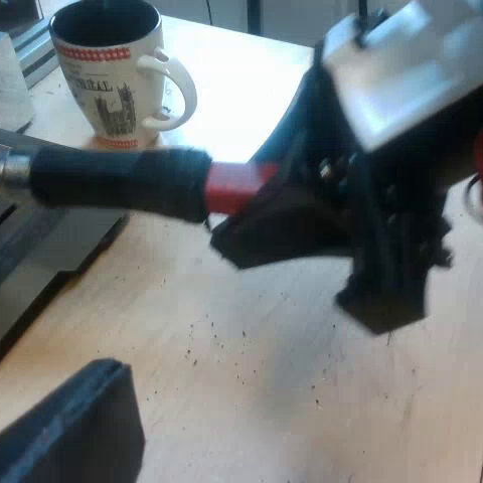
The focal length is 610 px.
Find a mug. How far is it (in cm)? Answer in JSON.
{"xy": [110, 75], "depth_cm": 45.0}
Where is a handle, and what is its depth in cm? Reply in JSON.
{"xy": [120, 181], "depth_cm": 25.0}
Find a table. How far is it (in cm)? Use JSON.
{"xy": [271, 382], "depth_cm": 36.5}
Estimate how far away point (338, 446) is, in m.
0.338
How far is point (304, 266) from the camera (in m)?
0.431
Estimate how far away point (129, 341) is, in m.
0.381
